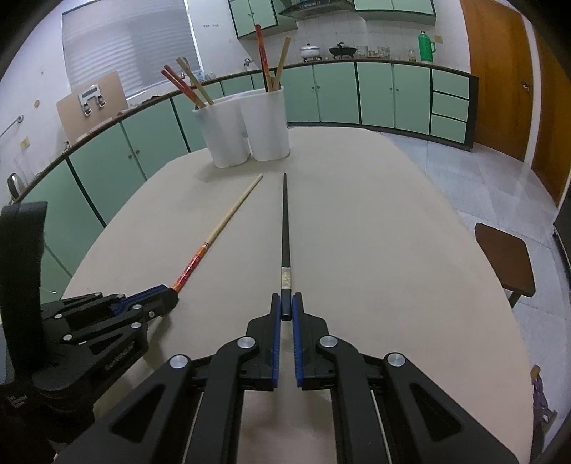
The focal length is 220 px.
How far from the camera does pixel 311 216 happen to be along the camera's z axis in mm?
225

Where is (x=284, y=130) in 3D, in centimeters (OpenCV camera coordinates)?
(-0.2, -18.5, 32.6)

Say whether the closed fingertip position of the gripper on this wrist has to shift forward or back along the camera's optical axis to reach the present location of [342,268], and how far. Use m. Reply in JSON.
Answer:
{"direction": "forward", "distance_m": 0.042}

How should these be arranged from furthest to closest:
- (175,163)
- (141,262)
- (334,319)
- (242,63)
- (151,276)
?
(242,63) > (175,163) > (141,262) > (151,276) > (334,319)

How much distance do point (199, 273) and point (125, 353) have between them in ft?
0.379

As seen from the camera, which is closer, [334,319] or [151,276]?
[334,319]

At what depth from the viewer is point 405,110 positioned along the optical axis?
5.137 feet

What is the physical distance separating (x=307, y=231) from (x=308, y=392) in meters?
0.144

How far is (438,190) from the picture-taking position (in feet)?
0.740

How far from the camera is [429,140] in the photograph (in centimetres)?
162.0

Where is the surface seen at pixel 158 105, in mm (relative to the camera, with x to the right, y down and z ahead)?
(-910, -992, 1145)

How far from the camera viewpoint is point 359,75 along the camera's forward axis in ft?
5.110

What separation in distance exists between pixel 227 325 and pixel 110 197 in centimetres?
151.7

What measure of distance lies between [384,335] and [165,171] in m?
0.541

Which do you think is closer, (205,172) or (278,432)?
(278,432)

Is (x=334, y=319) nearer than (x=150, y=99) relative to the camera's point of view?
Yes

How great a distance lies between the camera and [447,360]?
98 mm

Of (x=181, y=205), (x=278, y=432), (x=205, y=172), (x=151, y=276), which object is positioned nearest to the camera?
(x=278, y=432)

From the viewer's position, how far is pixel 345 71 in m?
1.590

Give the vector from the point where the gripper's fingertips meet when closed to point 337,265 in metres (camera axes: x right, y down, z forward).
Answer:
(0.041, -0.018, 0.045)

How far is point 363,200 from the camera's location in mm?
232

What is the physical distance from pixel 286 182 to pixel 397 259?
0.177m

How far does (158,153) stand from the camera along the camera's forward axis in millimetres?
1302

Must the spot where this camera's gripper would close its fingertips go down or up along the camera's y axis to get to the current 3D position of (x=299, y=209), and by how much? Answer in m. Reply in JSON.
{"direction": "up", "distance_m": 0.074}

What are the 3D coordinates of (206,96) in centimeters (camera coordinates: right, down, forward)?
(-12.1, -22.3, 26.3)

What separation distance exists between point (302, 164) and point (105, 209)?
1453mm

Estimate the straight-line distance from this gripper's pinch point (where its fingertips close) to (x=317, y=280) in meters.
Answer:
0.046
